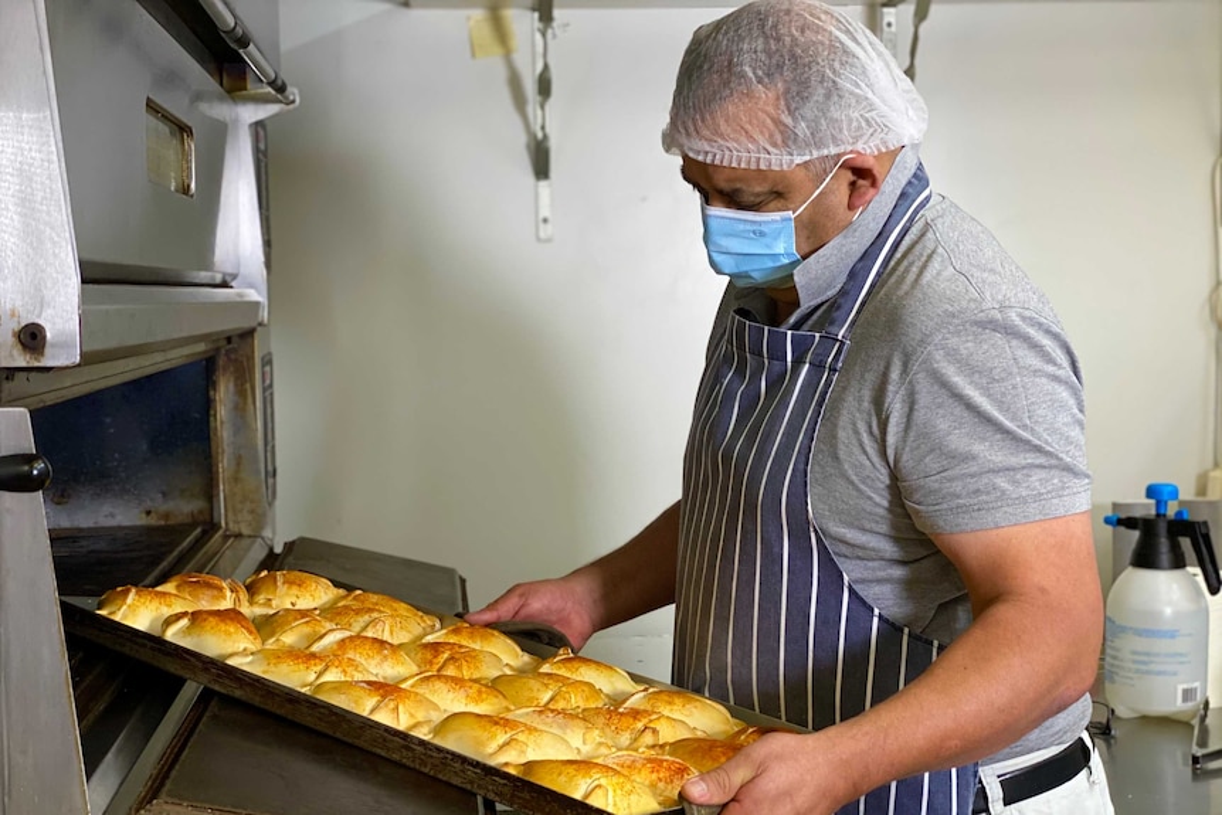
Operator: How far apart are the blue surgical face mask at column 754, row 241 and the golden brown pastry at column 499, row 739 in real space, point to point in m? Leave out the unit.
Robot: 0.50
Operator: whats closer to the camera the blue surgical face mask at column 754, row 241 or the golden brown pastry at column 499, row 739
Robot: golden brown pastry
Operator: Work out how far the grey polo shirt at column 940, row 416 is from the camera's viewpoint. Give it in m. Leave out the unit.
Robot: 1.48
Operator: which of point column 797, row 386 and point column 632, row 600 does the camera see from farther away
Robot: point column 632, row 600
